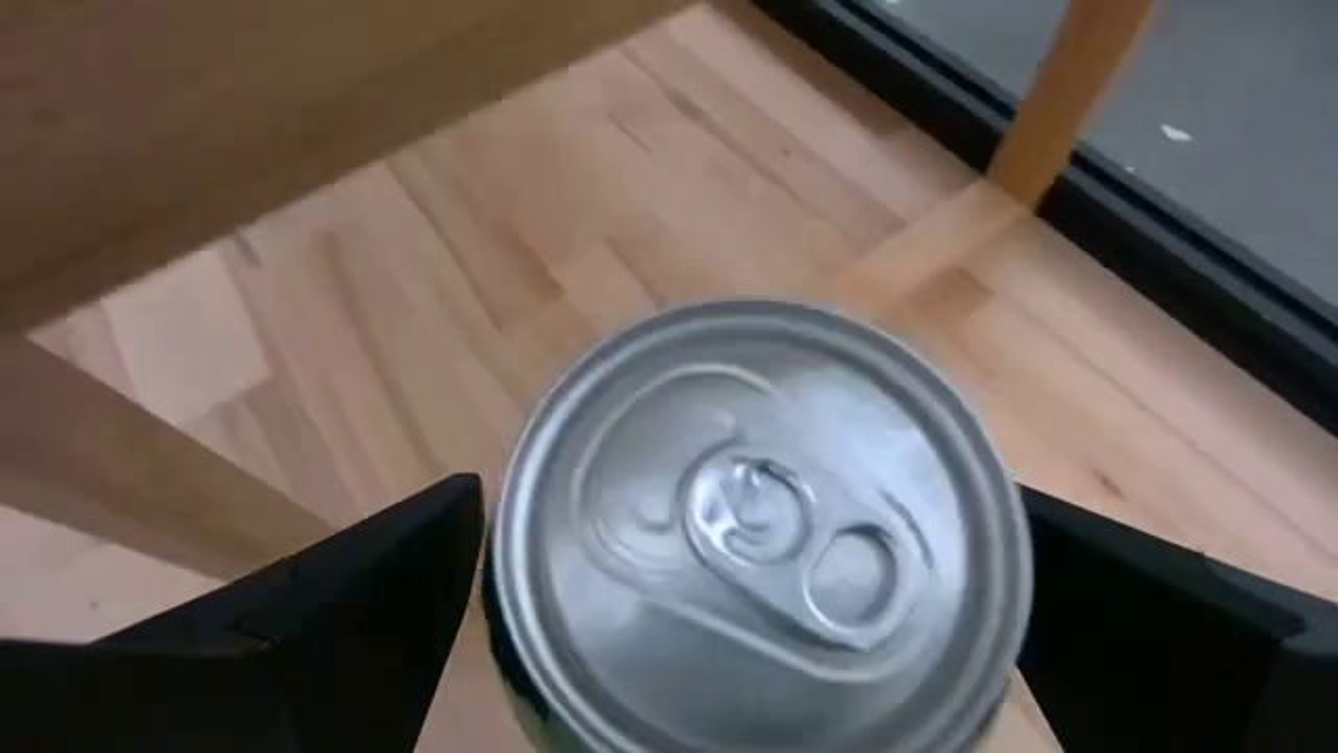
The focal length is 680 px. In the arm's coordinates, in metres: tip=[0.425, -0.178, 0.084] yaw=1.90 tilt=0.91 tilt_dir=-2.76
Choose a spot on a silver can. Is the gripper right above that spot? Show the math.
Silver can: pixel (764, 521)
Where the gripper would land: (727, 495)
Gap right in the image ≈ 0.002 m
Gap up in the image ≈ -0.019 m
Image right, in the arm's axes = (cos(yaw), sin(yaw)) = (cos(1.90), sin(1.90)) = (-0.323, 0.946)
Image up, in the arm's axes = (-sin(yaw), cos(yaw)) = (-0.946, -0.323)
Move = gap right · image right + gap up · image up = 0.002 · (-0.323, 0.946) + (-0.019) · (-0.946, -0.323) = (0.017, 0.008) m
Goal = tip + move = (0.425, -0.178) + (0.017, 0.008) = (0.442, -0.170) m
Distance to move = √(0.017² + 0.008²) = 0.019 m
Lined up (within 0.02 m)? 0.019 < 0.02, so yes
